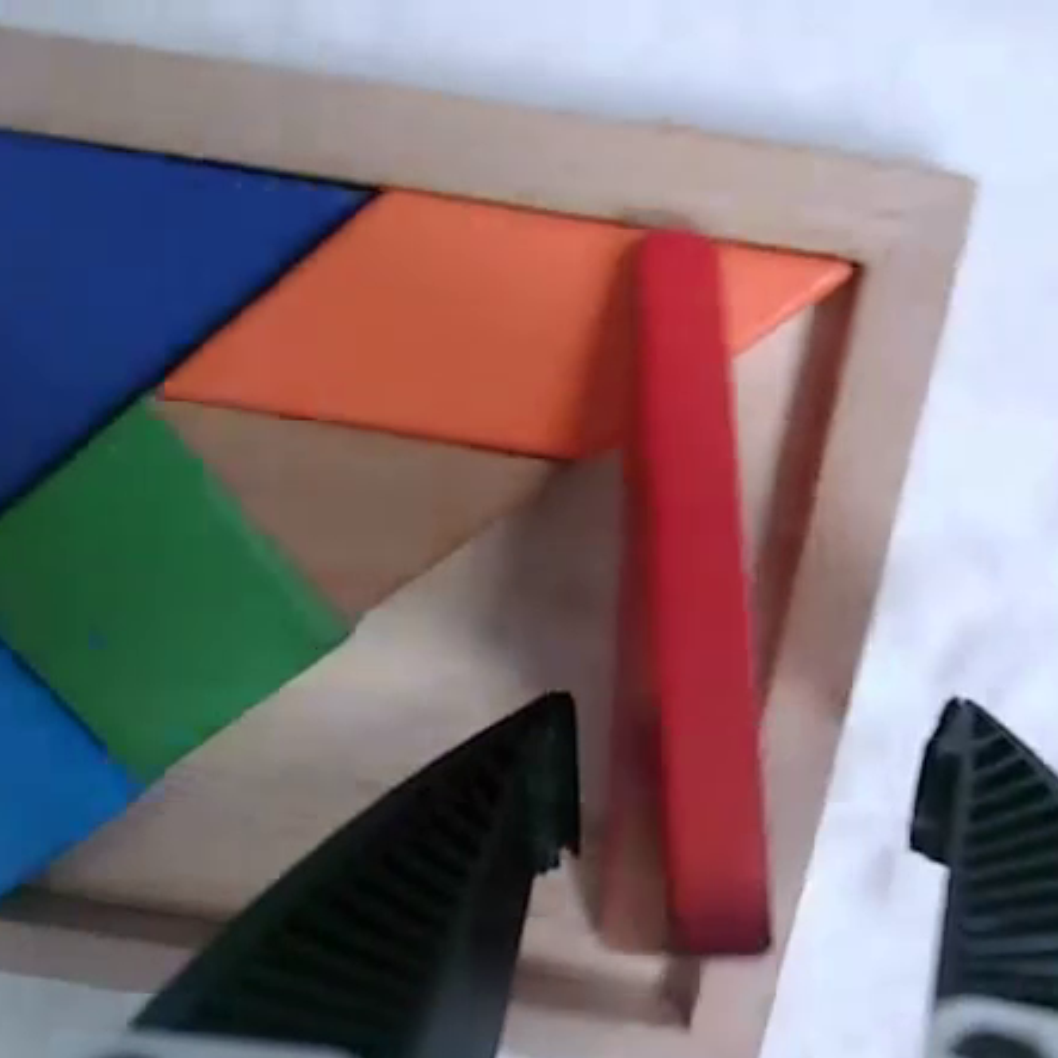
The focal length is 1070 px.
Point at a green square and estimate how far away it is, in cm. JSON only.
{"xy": [127, 579], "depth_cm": 12.5}
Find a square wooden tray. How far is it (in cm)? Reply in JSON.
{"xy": [832, 388], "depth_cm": 11.6}
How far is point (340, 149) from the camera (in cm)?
10.8
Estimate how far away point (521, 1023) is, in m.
0.147
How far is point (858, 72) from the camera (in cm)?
11.1
